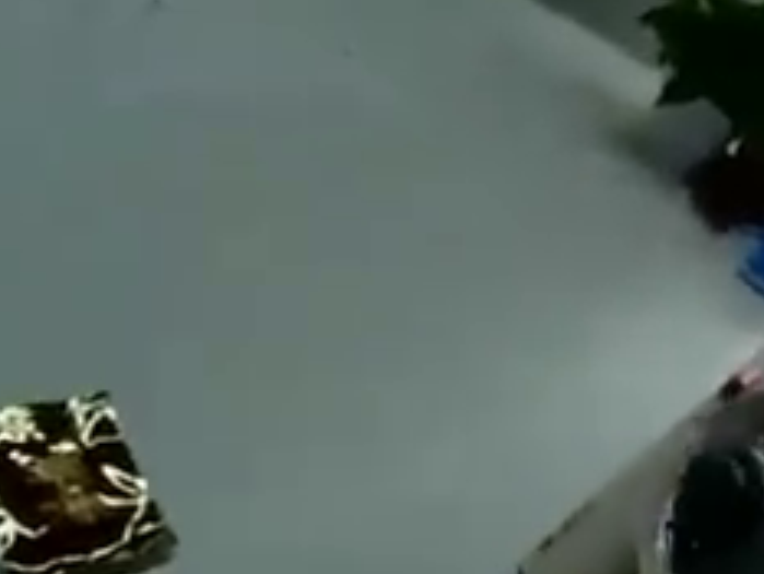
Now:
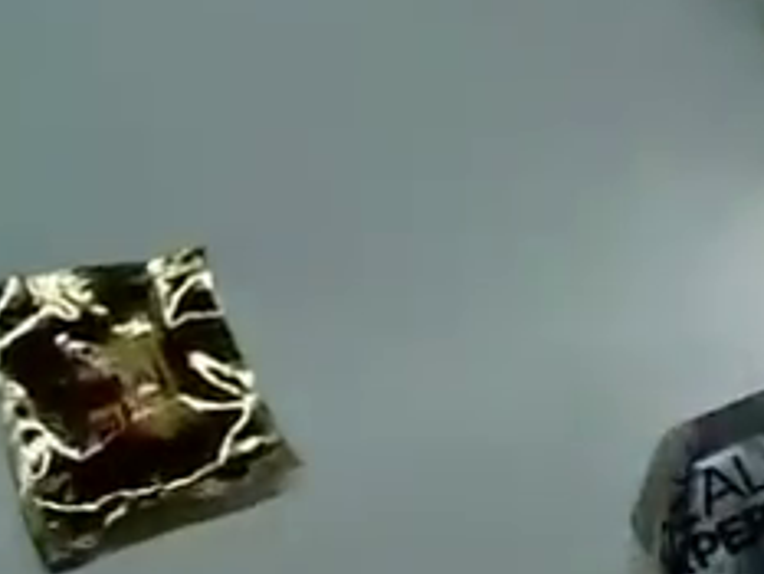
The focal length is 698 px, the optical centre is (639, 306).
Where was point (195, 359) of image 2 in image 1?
[105, 469]
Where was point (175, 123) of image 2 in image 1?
[81, 289]
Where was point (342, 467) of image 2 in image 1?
[211, 545]
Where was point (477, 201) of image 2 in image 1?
[311, 342]
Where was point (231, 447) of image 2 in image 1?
[132, 530]
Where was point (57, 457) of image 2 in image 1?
[18, 535]
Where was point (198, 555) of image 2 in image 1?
out of view
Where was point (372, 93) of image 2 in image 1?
[228, 256]
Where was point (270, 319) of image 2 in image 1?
[157, 440]
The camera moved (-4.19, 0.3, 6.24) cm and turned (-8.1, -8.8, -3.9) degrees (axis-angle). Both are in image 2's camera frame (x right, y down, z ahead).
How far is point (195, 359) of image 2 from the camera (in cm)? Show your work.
Match in image 1: (105, 469)
Lens distortion: too large to triangulate
Depth by eye ≈ 13.5 cm
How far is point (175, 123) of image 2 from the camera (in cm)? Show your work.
Match in image 1: (81, 289)
Lens distortion: too large to triangulate
Depth by eye ≈ 16.4 cm
